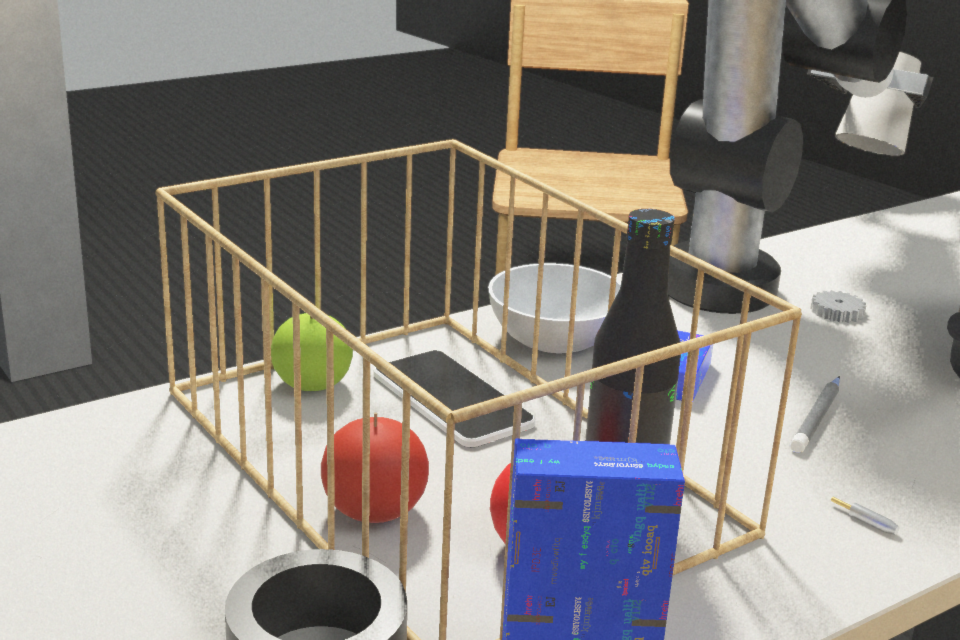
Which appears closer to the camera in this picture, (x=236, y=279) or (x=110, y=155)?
(x=236, y=279)

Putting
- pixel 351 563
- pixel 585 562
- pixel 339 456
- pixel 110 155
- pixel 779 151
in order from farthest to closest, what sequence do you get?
pixel 110 155, pixel 779 151, pixel 339 456, pixel 351 563, pixel 585 562

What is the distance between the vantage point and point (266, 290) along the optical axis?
0.869 m

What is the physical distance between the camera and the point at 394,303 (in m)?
3.465

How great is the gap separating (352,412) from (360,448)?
0.583 ft

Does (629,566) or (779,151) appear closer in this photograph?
(629,566)

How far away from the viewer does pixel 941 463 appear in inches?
40.39

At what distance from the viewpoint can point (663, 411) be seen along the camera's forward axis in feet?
2.889

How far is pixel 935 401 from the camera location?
112.1 centimetres

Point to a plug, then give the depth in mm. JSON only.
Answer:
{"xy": [869, 516], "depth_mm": 937}

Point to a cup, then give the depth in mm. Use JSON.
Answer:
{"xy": [880, 117], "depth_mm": 1547}

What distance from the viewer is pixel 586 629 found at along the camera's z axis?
73.2cm

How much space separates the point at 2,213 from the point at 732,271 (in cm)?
201.7

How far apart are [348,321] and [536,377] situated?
2.273 metres

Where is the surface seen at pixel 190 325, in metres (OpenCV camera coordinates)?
(-0.226, 0.004, 1.003)

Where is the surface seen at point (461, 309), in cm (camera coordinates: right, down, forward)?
(-5.0, -2.8, 344.9)

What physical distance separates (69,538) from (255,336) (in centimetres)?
238.4

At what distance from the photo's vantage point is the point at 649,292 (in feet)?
2.793

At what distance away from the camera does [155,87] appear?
207.61 inches
